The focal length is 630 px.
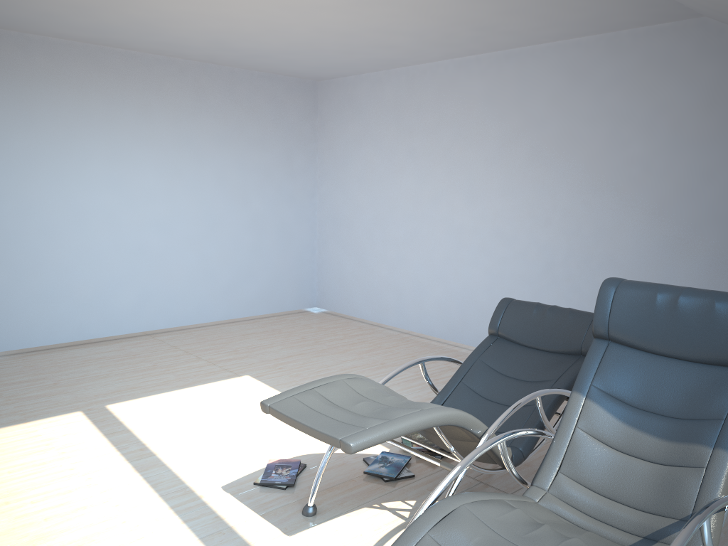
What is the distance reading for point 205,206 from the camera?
7.08 m

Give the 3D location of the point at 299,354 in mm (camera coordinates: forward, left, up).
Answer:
(6159, 629, -795)

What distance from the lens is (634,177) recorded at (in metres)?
5.11

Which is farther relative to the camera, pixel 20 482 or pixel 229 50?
pixel 229 50

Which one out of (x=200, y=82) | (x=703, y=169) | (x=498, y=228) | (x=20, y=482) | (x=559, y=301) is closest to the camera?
(x=20, y=482)

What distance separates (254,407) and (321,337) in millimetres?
2236

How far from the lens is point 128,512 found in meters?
3.15

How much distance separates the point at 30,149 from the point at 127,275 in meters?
1.52

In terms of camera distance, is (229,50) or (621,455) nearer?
(621,455)

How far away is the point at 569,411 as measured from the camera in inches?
107

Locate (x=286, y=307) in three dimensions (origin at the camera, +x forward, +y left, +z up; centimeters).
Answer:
(802, 98, -44)

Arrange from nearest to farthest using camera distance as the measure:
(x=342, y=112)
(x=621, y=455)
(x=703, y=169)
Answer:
(x=621, y=455) < (x=703, y=169) < (x=342, y=112)

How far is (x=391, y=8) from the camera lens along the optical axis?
4.61 metres

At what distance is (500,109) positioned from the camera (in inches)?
236

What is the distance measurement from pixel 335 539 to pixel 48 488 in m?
1.61

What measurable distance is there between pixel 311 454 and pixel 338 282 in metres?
4.21

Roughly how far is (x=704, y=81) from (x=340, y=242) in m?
4.39

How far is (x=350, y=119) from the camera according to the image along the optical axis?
7.56 metres

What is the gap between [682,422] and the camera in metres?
2.47

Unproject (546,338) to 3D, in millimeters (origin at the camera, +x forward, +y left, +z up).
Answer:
(3721, -1076, -388)

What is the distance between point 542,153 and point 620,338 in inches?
128

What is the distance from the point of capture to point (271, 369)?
18.5 ft

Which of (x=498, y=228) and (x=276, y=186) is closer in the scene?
(x=498, y=228)
